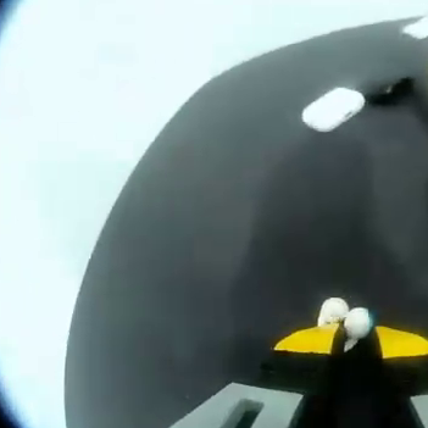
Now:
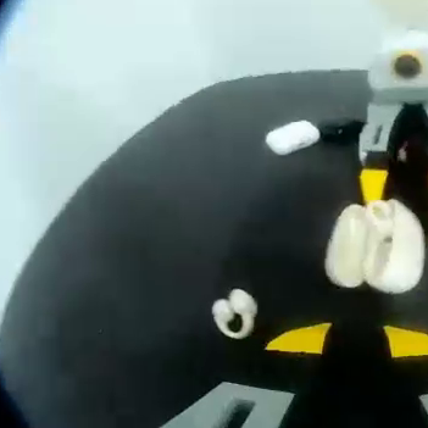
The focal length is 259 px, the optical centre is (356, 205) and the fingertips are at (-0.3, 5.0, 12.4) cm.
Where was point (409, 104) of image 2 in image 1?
out of view
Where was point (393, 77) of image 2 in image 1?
out of view
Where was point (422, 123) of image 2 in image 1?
out of view
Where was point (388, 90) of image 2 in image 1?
out of view
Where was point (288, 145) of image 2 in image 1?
[331, 119]
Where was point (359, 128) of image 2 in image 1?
[412, 83]
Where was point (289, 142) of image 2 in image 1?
[332, 115]
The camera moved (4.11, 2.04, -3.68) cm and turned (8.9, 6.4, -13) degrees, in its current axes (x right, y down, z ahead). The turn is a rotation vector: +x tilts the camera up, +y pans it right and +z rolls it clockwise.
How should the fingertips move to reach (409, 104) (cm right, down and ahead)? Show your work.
Match in image 1: out of view, so can't triangulate
Depth by eye ≈ 22.8 cm
Right of the camera ≈ 5.0 cm
Down from the camera ≈ -9.6 cm
From the fingertips = (right, down, depth) − fingertips = (5.0, -9.6, 22.8) − (-0.3, 5.0, 12.4) = (5.3, -14.6, 10.4) cm
If I closed now, would that point be between the fingertips? no
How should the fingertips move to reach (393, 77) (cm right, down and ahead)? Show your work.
Match in image 1: out of view, so can't triangulate
Depth by eye ≈ 20.3 cm
Right of the camera ≈ 3.2 cm
Down from the camera ≈ -11.1 cm
From the fingertips = (right, down, depth) − fingertips = (3.2, -11.1, 20.3) − (-0.3, 5.0, 12.4) = (3.5, -16.1, 7.9) cm
If I closed now, would that point be between the fingertips? no
